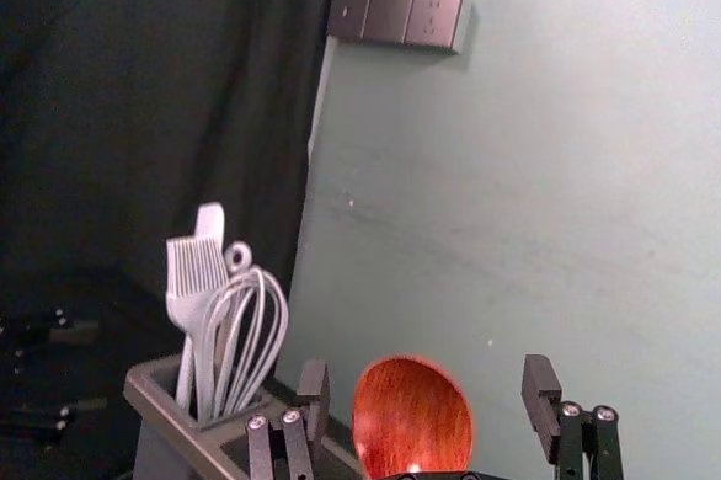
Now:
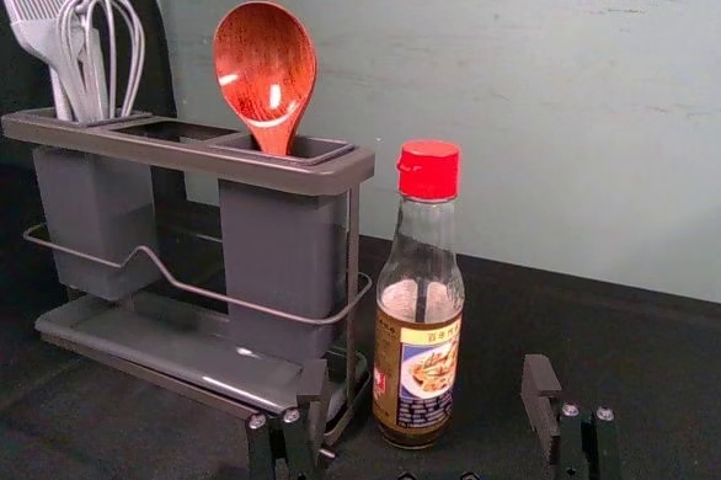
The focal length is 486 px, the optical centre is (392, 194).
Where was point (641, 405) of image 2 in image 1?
out of view
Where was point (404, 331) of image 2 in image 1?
out of view
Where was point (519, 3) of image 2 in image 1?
[683, 246]
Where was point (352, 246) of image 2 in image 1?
out of view
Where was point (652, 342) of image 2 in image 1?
out of view
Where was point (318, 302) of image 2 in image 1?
out of view
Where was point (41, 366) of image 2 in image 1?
out of view
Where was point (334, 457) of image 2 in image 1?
out of view
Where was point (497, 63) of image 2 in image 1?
[645, 302]
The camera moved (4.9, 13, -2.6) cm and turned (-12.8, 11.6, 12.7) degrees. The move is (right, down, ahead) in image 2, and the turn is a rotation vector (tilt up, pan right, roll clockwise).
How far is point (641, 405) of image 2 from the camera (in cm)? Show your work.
Match in image 1: out of view, so can't triangulate
Estimated depth ≈ 31.8 cm
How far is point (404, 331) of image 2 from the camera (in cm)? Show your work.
Match in image 1: out of view, so can't triangulate
Estimated depth ≈ 23.8 cm
